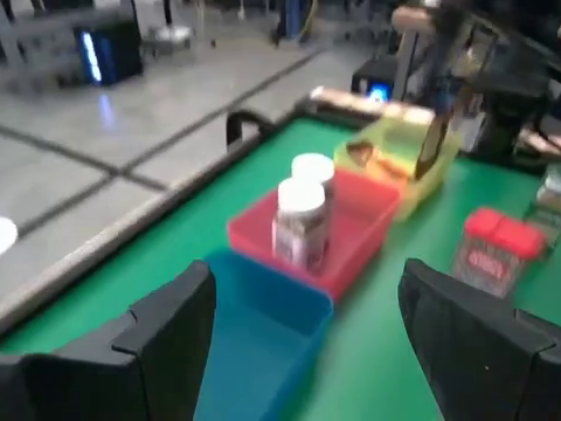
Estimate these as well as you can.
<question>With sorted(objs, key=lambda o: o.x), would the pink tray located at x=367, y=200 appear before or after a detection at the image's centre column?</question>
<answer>After.</answer>
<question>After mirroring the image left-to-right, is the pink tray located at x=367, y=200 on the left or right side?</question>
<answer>Left.</answer>
